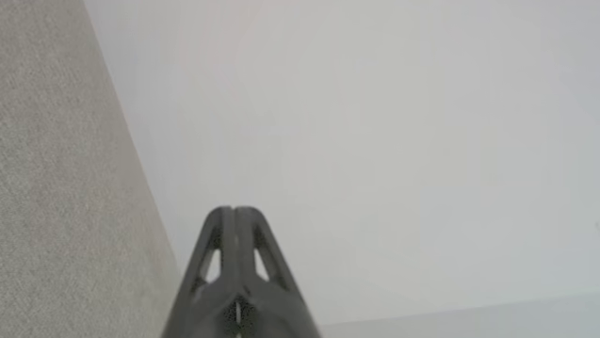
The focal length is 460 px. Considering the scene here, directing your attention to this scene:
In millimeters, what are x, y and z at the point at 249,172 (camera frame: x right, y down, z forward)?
(-75, 5, 663)

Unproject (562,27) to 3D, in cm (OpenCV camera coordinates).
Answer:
(27.7, -15.2, 52.6)

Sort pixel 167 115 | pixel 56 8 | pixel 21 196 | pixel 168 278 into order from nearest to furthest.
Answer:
pixel 21 196
pixel 56 8
pixel 168 278
pixel 167 115

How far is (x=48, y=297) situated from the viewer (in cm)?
23.9

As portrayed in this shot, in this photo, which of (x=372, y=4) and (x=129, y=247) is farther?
(x=372, y=4)

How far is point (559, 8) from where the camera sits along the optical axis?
20.23 inches

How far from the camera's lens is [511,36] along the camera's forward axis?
1.729 feet

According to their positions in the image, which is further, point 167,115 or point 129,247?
point 167,115

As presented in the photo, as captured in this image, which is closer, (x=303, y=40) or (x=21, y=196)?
(x=21, y=196)

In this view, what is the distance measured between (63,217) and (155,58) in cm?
34.9

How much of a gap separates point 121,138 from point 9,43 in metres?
0.17

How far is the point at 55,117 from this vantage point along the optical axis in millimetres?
273

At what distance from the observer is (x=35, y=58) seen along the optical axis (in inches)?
10.27

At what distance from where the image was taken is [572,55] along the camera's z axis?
1.789 ft

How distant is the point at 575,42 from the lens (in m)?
0.54

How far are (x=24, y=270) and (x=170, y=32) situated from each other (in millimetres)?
395

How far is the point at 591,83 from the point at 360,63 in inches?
10.21

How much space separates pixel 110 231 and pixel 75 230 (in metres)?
0.05

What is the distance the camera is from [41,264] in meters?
0.24

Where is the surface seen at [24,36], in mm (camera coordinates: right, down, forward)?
(-164, -79, 254)

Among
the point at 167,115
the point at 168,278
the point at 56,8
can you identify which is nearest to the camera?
the point at 56,8

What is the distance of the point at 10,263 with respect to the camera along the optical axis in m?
0.21

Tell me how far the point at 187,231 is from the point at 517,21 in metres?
0.53
